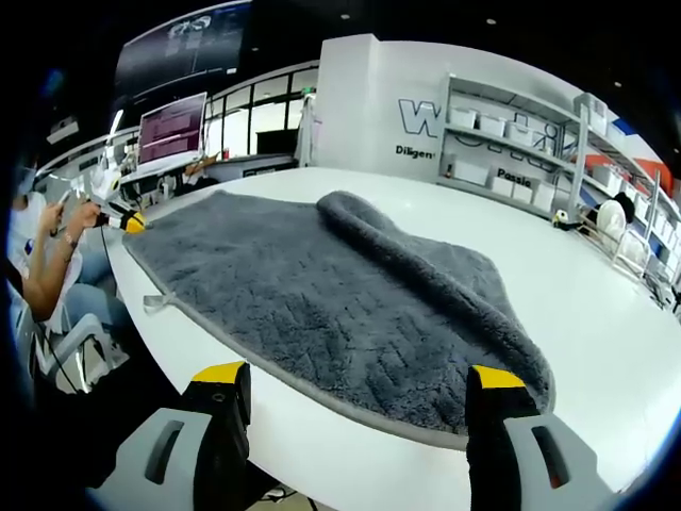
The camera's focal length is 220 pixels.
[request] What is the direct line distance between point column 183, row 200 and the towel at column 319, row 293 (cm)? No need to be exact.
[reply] ~64 centimetres
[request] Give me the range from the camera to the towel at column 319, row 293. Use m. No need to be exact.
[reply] Approximately 0.21 metres.
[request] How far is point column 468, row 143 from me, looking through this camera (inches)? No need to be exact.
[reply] The camera is 81 inches from point column 468, row 143.
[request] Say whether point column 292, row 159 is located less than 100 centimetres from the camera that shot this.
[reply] No.
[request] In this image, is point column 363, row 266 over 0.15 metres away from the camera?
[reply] Yes.
